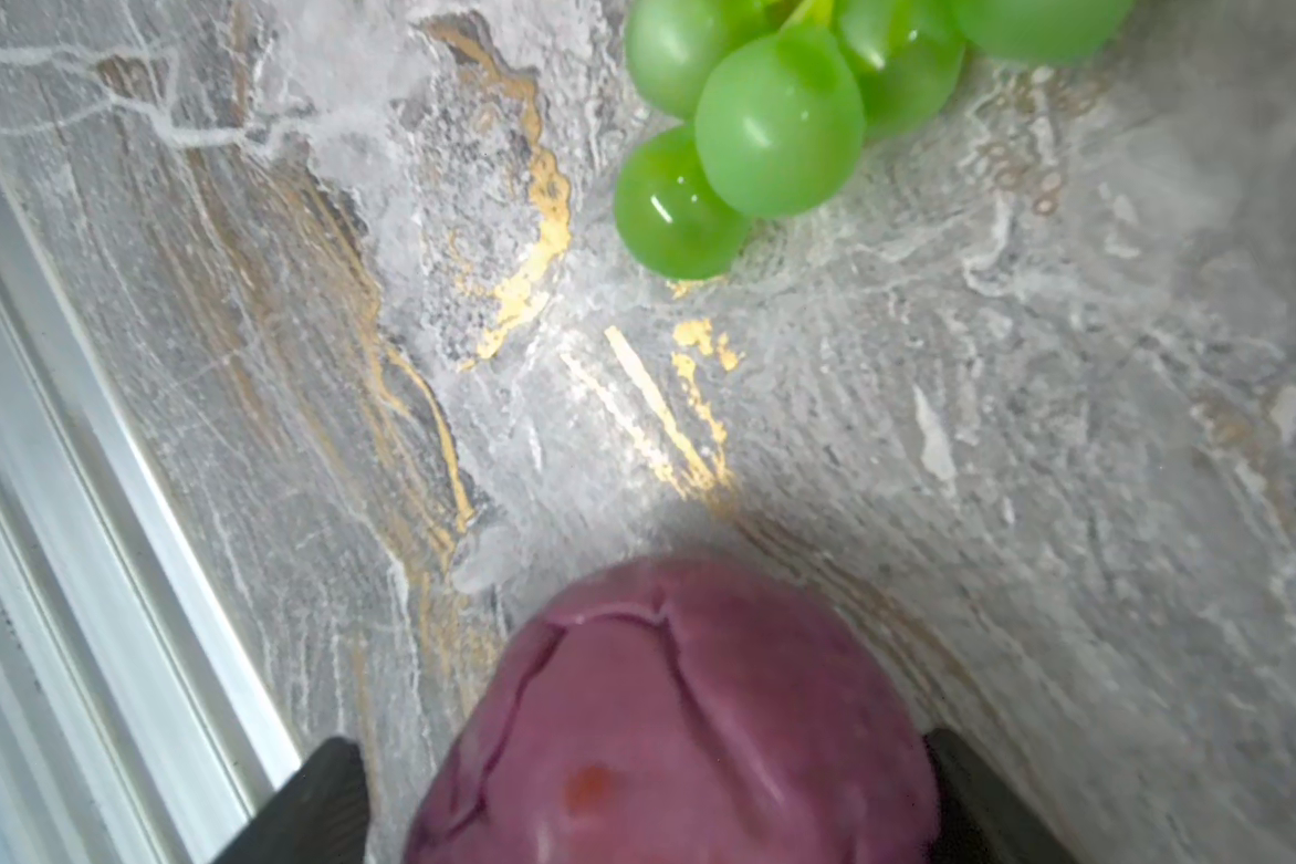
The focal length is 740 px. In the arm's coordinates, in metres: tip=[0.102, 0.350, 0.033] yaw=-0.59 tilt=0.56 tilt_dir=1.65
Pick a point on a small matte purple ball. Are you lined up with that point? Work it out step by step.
Small matte purple ball: at (669, 805)
Going straight down, the gripper lands at: (671, 700)
Offset right in the image ≈ 0.014 m
Offset up in the image ≈ 0.014 m, ignoring height (the point only appears below the landing spot because of the viewpoint)
Image right, in the arm's axes = (cos(yaw), sin(yaw)) = (cos(-0.59), sin(-0.59)) = (0.831, -0.556)
Image up, in the arm's axes = (-sin(yaw), cos(yaw)) = (0.556, 0.831)
Move = offset right × image right + offset up × image up = 0.014 × (0.831, -0.556) + 0.014 × (0.556, 0.831) = (0.019, 0.004) m
Target = tip + move = (0.102, 0.350) + (0.019, 0.004) = (0.121, 0.354) m
Distance to move = √(0.019² + 0.004²) = 0.019 m
Lined up (within 0.02 m)? 0.019 < 0.02, so yes
